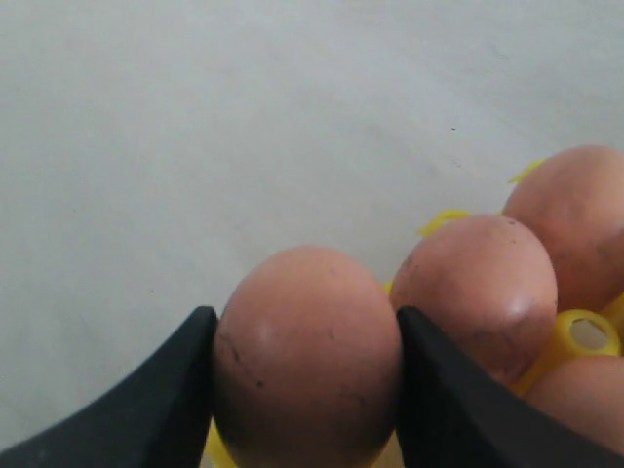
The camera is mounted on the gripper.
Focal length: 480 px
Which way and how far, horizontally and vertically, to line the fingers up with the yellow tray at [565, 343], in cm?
right by 6.5 cm / down by 0.2 cm
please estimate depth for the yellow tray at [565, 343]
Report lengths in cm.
12.2 cm
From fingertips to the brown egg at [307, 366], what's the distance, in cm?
3.4 cm
